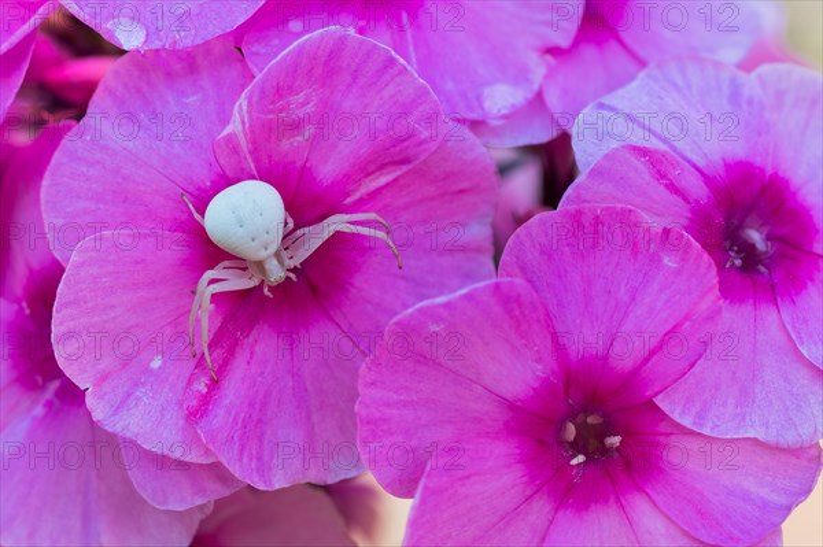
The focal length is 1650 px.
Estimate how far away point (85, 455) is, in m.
0.130
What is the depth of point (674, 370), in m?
0.120
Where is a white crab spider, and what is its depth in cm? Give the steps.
Location: (261, 244)
Edge pixels: (198, 283), (373, 214)
Size in pixels = sqrt((373 - 198)^2 + (283 - 214)^2) = 188 px
Physical size ≈ 1.4 cm
Distance = focal length * physical size / size in pixels = 1650 * 1.4 / 188 = 12.3 cm
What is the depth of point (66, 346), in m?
0.119
